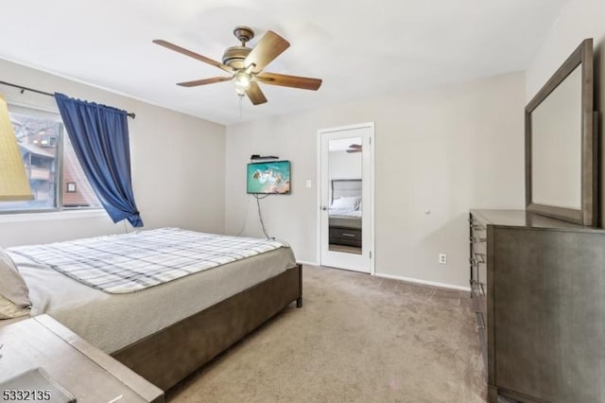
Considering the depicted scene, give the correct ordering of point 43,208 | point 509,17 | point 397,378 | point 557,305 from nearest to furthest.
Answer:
1. point 557,305
2. point 397,378
3. point 509,17
4. point 43,208

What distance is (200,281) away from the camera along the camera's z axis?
172 centimetres

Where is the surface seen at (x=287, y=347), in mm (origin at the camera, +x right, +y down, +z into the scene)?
(-108, 1074, 1984)

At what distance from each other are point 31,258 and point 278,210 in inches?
119

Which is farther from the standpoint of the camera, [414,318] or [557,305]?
[414,318]

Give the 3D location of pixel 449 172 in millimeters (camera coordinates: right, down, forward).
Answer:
(1741, -342, 3195)

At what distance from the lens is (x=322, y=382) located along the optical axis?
64.5 inches

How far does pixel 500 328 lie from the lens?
56.9 inches

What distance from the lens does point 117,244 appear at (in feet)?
8.44

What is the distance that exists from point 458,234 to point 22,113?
4.89 m

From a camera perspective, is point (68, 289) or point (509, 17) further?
point (509, 17)

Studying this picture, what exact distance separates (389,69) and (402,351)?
104 inches

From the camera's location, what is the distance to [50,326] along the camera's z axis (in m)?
0.86

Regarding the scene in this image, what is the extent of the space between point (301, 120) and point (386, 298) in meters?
2.85

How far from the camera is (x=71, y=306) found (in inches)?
47.4

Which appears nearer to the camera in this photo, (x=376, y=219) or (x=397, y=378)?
(x=397, y=378)

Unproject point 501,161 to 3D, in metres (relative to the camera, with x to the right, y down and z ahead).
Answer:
(2.16, -0.44, 2.93)

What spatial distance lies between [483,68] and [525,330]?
2.62 meters

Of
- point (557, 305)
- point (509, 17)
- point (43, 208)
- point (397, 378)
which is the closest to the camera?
point (557, 305)

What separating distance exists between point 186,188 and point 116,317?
336 cm

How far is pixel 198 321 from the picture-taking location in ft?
5.37

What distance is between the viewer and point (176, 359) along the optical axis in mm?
1502

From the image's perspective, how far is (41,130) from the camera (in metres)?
2.94
